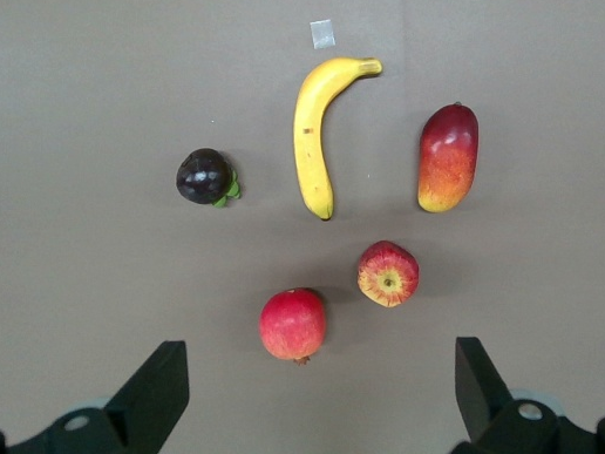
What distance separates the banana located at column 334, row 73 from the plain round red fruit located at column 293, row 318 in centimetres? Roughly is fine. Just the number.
27
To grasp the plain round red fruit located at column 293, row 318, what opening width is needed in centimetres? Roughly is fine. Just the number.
7
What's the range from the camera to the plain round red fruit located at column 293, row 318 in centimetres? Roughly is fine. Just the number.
50
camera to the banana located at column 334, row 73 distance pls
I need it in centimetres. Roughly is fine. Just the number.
49
